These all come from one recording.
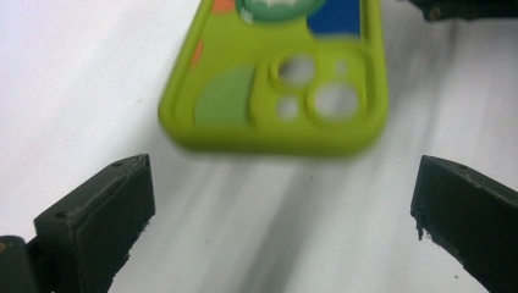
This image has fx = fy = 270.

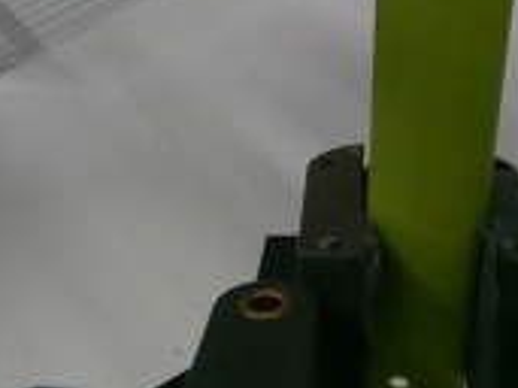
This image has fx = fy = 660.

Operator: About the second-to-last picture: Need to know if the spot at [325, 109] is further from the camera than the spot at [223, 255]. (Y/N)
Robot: Y
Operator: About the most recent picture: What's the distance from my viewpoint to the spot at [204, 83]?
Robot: 253 millimeters
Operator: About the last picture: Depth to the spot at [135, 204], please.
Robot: 222 millimeters
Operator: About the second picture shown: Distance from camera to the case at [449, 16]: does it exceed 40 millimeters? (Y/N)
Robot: Y
